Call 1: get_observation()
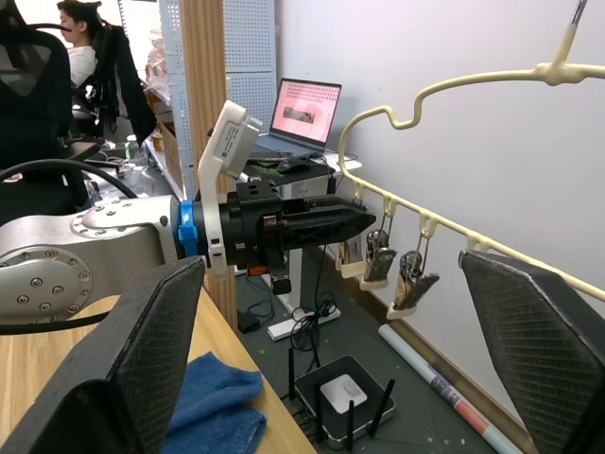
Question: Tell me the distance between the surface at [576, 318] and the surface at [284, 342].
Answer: About 126.2 cm.

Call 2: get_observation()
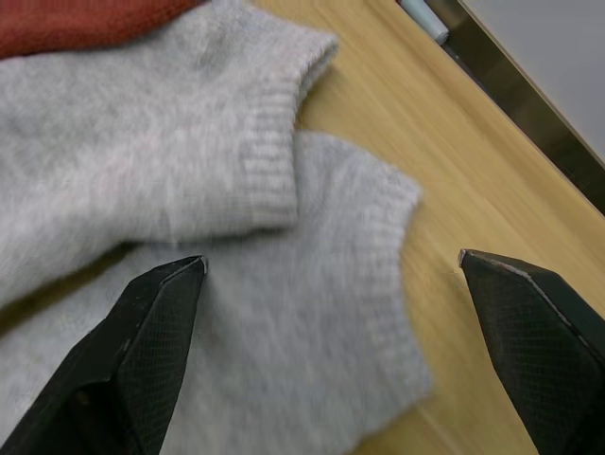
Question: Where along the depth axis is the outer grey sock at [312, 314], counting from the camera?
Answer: That's 10.3 cm.

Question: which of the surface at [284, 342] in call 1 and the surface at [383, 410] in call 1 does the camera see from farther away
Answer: The surface at [284, 342] in call 1 lies farther out.

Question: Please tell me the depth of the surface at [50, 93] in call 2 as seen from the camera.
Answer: I'd say 11.2 cm.

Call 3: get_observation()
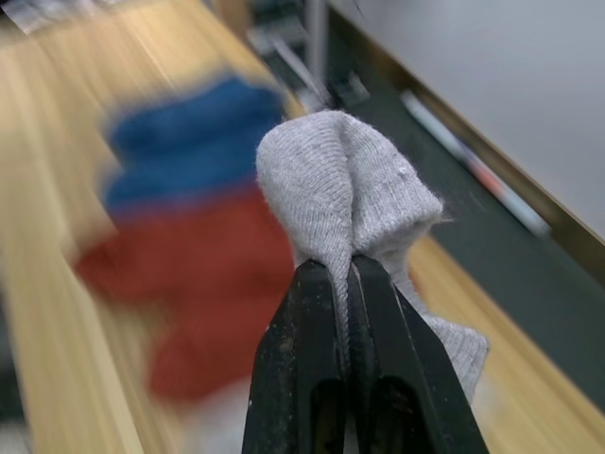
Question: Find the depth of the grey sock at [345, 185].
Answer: It's 9.3 cm away.

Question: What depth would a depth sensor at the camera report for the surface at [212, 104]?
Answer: About 33.8 cm from the camera.

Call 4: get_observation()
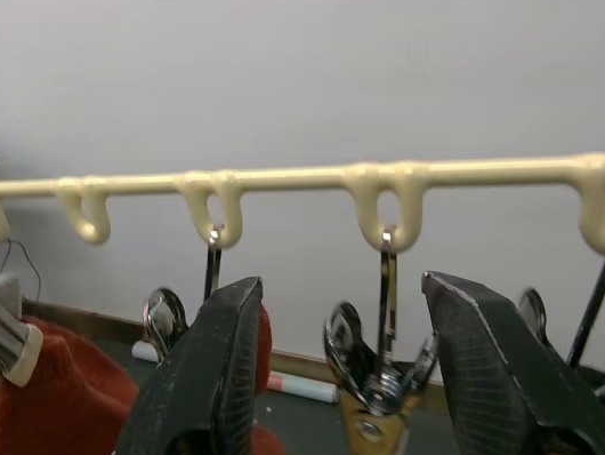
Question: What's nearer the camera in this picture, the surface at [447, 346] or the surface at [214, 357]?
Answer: It looks like the surface at [214, 357] is nearer.

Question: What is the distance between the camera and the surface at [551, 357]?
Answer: The surface at [551, 357] sits about 6.7 cm away.

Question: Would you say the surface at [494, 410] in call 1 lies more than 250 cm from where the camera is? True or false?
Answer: False.

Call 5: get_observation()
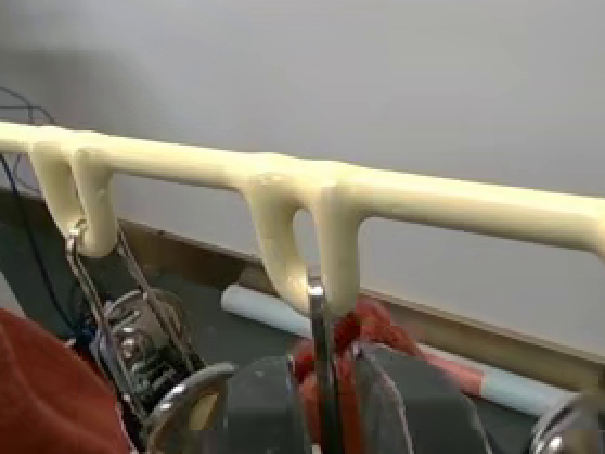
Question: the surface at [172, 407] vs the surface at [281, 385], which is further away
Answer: My answer is the surface at [172, 407].

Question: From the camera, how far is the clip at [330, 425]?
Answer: 8.9 cm.

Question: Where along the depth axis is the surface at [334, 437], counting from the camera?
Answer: Somewhere near 8.8 cm.

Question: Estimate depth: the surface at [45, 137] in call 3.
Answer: About 33.1 cm from the camera.

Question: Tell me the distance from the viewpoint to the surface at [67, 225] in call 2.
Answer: It's 9.6 cm away.

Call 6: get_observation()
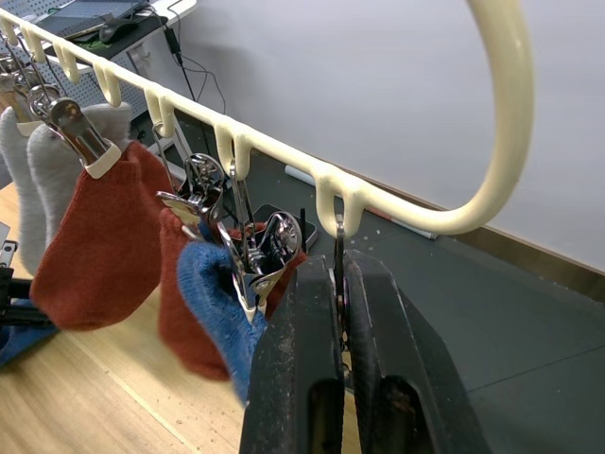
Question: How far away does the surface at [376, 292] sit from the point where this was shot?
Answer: The surface at [376, 292] sits about 7.5 cm away.

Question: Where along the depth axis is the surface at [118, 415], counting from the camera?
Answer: About 30.3 cm.

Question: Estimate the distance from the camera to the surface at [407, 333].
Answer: It's 6.6 cm away.

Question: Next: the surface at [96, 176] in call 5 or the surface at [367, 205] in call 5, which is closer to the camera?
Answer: The surface at [367, 205] in call 5 is closest.

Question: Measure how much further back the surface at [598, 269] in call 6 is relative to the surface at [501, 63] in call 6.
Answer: The surface at [598, 269] in call 6 is farther by 90.3 cm.

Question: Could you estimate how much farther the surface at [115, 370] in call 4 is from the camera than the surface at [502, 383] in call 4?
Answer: 10.7 cm.

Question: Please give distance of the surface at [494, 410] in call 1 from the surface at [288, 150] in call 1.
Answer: Roughly 103.0 cm.

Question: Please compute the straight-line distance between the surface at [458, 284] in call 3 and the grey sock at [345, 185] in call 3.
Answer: My estimate is 20.7 cm.

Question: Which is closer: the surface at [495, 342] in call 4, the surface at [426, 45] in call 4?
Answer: I'd say the surface at [495, 342] in call 4.

